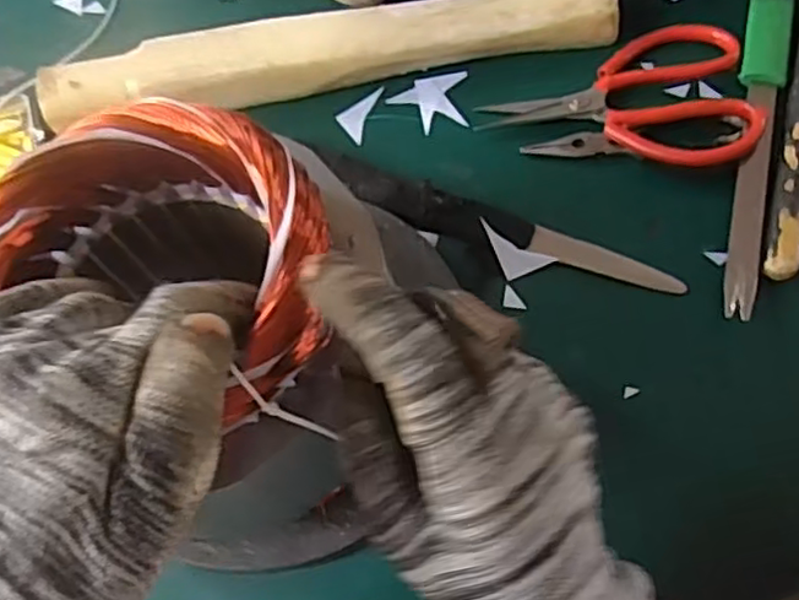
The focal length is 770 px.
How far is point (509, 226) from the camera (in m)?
0.42
